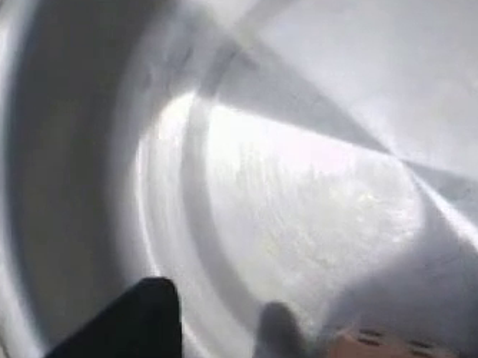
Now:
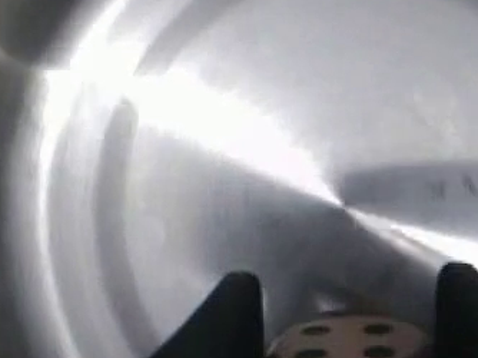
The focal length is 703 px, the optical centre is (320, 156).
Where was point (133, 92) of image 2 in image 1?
[232, 45]
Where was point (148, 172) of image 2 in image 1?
[234, 113]
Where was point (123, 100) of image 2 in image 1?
[223, 51]
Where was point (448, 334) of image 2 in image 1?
on the gripper
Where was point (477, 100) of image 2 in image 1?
out of view
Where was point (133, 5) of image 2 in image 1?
out of view
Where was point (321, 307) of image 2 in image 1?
on the gripper
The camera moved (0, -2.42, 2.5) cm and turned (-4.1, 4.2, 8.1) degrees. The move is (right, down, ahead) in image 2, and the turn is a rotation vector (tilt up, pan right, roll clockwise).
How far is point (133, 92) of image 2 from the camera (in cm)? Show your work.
Match in image 1: (232, 45)
Lens distortion: small
Corrected for the turn = (232, 45) rotated by (4.1, -4.2, -8.1) degrees = (159, 9)
Parallax in y = 9 - 92 = -83 px
Pixels from centre = 9 - 156 = -147 px
Depth = (focal length · move down - pixels from centre · move ahead) / parallax = (703 · (-2.42) - (-147) · 2.5) / (-83) = (-1701.26 - (-367.5)) / (-83) = -1333.76 / (-83) = 16.1 cm
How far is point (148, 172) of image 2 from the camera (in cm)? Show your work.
Match in image 1: (234, 113)
Lens distortion: small
Corrected for the turn = (234, 113) rotated by (4.1, -4.2, -8.1) degrees = (172, 78)
Parallax in y = 78 - 172 = -94 px
Pixels from centre = 78 - 156 = -78 px
Depth = (focal length · move down - pixels from centre · move ahead) / parallax = (703 · (-2.42) - (-78) · 2.5) / (-94) = (-1701.26 - (-195)) / (-94) = -1506.26 / (-94) = 16.0 cm
